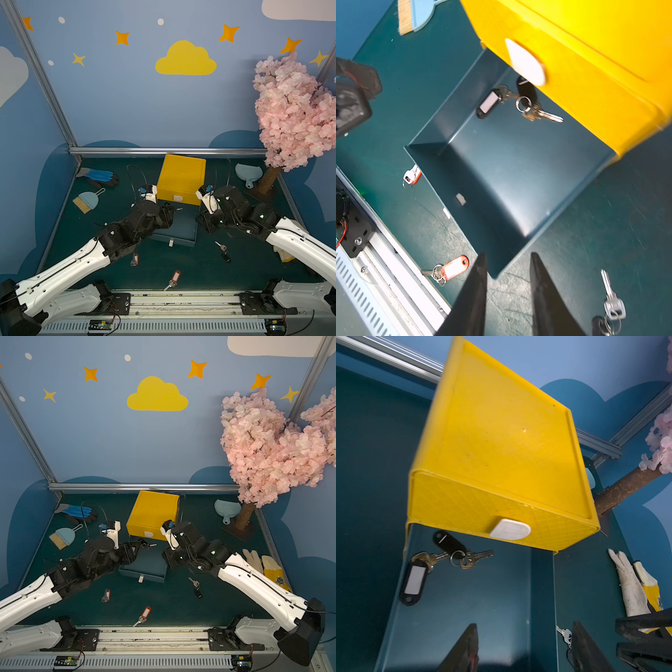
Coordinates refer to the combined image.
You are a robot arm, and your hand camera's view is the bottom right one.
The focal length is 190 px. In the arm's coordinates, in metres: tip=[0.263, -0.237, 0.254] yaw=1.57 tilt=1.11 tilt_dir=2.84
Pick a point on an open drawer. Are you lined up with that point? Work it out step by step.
Open drawer: pixel (463, 603)
Going straight down, the gripper lands at: (450, 631)
Gap right in the picture ~ 0.010 m
Gap up in the picture ~ 0.028 m
Picture right, in the arm's axes = (cos(yaw), sin(yaw)) = (cos(1.57), sin(1.57)) = (0.001, 1.000)
Picture up, in the arm's axes = (-sin(yaw), cos(yaw)) = (-1.000, 0.001)
Move = gap right * picture right + gap up * picture up = 0.010 * (0.001, 1.000) + 0.028 * (-1.000, 0.001) = (-0.028, 0.010) m
Target = tip + move = (0.263, -0.237) + (-0.028, 0.010) = (0.235, -0.227) m
Length of the move = sqrt((-0.028)**2 + 0.010**2) = 0.030 m
Lined up (within 0.02 m)? 0.030 >= 0.02, so no
